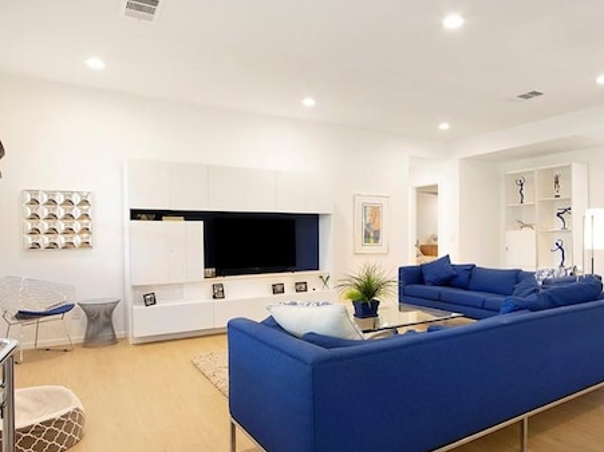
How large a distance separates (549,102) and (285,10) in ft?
12.4

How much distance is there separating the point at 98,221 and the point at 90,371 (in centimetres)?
181

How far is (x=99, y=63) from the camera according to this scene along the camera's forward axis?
15.1ft

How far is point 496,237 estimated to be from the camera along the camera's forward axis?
8.00 meters

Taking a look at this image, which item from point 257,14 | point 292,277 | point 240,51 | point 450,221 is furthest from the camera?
point 450,221

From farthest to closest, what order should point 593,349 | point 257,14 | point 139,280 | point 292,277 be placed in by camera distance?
point 292,277, point 139,280, point 257,14, point 593,349

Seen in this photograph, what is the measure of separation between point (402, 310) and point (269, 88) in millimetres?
2858

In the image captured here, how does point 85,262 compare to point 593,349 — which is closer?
point 593,349

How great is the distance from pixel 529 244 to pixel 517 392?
226 inches

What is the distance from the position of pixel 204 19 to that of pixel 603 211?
192 inches

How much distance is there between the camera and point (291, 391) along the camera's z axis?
1807mm

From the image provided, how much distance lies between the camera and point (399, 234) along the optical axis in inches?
285

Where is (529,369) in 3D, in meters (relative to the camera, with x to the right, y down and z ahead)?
(1.23, 0.78, 2.32)

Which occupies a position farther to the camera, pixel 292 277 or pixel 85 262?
pixel 292 277

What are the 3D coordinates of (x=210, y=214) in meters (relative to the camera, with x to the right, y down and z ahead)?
(-1.09, -0.13, 5.73)

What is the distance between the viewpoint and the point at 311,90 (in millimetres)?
5193

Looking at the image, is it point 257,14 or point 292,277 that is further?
point 292,277

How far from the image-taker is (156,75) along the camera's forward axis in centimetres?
486

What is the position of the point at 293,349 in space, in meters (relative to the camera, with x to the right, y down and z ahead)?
(-0.03, 0.50, 1.82)

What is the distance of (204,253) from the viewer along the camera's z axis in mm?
5629

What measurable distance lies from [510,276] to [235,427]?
394 centimetres

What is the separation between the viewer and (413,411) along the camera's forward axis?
6.22ft

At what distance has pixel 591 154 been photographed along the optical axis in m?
6.68
